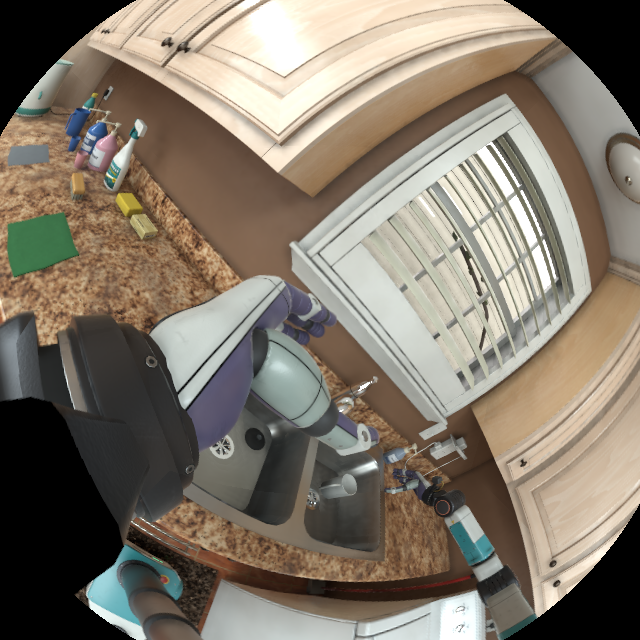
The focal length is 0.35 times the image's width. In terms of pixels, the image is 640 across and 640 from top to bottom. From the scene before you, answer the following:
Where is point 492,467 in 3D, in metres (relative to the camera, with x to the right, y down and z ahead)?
(1.059, 0.905, 0.855)

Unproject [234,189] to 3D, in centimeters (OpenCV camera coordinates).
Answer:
(-26.2, -39.9, 56.5)

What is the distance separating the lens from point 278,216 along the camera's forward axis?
1.927 ft

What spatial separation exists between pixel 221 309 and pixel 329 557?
2.135ft

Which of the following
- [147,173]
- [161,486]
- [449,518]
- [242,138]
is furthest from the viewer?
[147,173]

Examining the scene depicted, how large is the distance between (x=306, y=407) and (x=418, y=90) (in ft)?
1.772

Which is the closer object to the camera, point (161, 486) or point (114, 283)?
point (161, 486)

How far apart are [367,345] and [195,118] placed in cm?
100.8

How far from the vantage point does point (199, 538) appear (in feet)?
0.681

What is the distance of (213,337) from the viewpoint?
0.063 metres

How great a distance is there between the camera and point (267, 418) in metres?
0.714

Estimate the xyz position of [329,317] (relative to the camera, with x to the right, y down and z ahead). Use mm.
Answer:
(8, -2, 192)

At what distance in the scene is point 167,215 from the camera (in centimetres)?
59.8

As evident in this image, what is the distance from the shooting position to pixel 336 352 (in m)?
0.737

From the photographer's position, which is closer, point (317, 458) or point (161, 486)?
point (161, 486)

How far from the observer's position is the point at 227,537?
24.3 cm

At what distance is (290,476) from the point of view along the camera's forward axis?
0.494 m

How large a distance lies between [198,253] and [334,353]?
571mm

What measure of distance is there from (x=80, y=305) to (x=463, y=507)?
3.388 ft

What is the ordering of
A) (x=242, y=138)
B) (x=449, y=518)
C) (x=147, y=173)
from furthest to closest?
(x=147, y=173)
(x=449, y=518)
(x=242, y=138)

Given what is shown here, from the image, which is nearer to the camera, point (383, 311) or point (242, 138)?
point (242, 138)

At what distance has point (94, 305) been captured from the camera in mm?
303

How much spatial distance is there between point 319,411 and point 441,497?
617 millimetres
